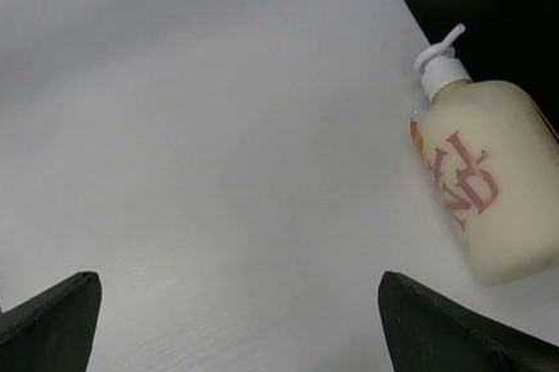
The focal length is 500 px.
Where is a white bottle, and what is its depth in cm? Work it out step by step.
Pixel: (521, 208)
Edges: (437, 188), (545, 124)
Apparent span = sqrt((545 - 437)^2 + (188 - 124)^2) = 126 px
True span: about 7.3 cm
Depth = focal length * true span / apparent span = 500 * 7.3 / 126 = 29.0 cm
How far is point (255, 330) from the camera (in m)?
0.349
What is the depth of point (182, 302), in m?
0.364
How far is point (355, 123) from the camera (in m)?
0.399
